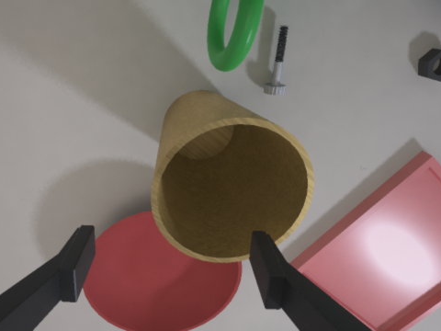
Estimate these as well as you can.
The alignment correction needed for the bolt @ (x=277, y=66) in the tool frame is seven centimetres to the right and seven centimetres up.
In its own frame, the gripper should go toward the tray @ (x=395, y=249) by twenty centimetres to the right and nine centimetres down.
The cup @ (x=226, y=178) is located nine centimetres from the end effector's fingertips.
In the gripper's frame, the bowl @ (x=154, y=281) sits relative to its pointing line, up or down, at eleven centimetres down.
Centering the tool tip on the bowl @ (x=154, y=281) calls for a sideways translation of two centimetres to the left.
